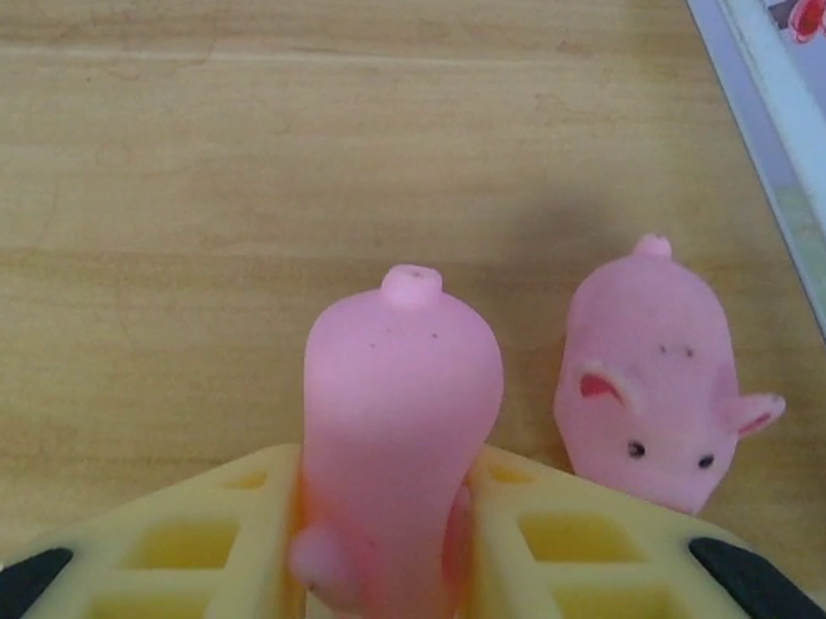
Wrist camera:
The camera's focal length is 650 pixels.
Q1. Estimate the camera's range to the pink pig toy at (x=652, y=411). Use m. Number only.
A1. 0.107

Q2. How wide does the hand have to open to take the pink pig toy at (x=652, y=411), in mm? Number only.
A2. 37

